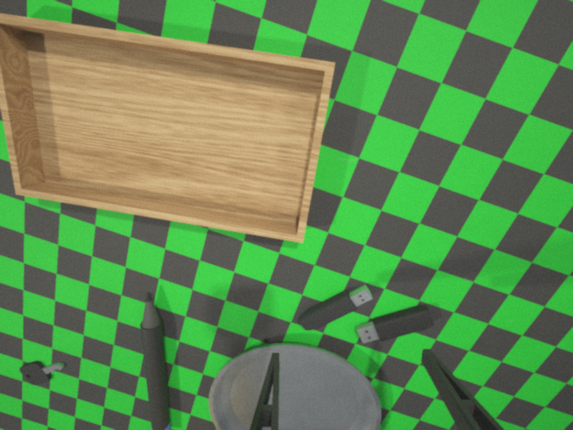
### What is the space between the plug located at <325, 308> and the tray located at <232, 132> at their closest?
5.0 centimeters

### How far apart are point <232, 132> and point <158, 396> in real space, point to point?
20.8 centimeters

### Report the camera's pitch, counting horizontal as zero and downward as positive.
70°

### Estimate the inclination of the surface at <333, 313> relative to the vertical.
90°

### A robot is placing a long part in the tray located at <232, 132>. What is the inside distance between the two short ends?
16.2 centimeters

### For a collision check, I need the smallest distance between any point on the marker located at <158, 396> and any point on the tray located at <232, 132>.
6.2 centimeters

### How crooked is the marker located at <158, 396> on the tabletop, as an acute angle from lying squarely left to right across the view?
86°

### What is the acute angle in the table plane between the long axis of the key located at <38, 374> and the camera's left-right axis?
21°

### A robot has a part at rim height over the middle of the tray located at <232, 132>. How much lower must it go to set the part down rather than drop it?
1.6 centimeters

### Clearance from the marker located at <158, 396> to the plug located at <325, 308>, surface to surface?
9.9 centimeters

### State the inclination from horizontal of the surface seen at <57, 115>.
0°

